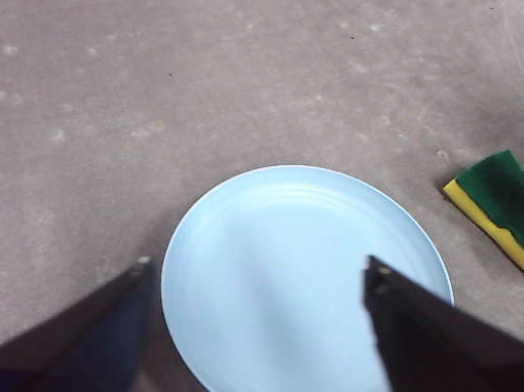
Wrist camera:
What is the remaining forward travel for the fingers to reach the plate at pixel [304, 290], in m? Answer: 0.175 m
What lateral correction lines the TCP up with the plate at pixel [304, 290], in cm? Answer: 3.3 cm to the right
